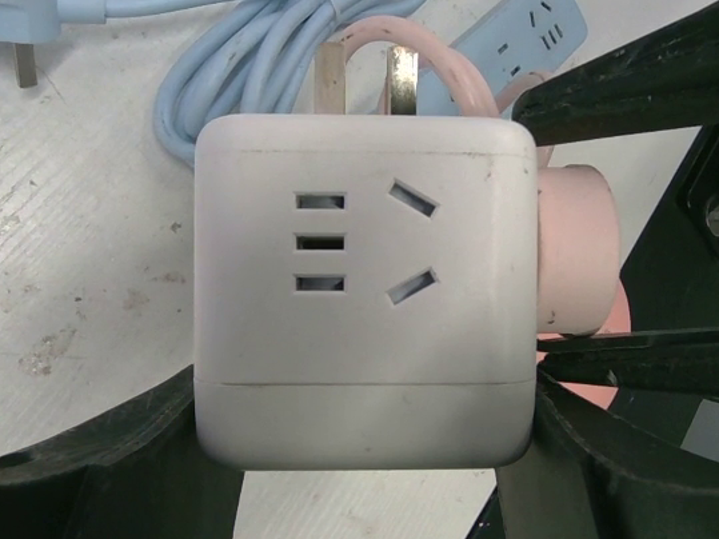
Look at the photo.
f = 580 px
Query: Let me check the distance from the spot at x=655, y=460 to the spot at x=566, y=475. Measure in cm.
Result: 1.2
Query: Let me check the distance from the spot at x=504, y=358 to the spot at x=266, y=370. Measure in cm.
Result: 3.8
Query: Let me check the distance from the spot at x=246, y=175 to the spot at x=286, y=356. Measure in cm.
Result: 2.9
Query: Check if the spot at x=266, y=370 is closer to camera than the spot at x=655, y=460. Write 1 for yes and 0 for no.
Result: 0
